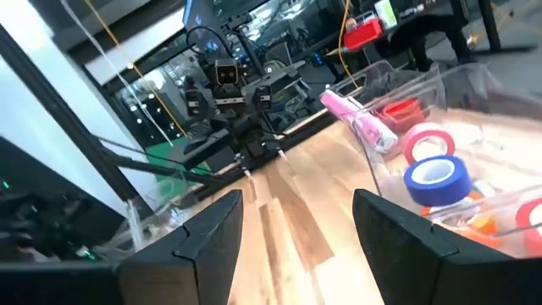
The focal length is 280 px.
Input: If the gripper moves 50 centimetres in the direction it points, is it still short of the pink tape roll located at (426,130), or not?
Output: nope
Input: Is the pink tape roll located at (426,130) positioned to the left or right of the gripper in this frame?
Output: right
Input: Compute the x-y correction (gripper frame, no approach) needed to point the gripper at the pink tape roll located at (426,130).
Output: right 18.4 centimetres, down 4.2 centimetres
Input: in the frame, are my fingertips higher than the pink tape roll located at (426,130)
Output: nope
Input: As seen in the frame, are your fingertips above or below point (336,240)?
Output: above
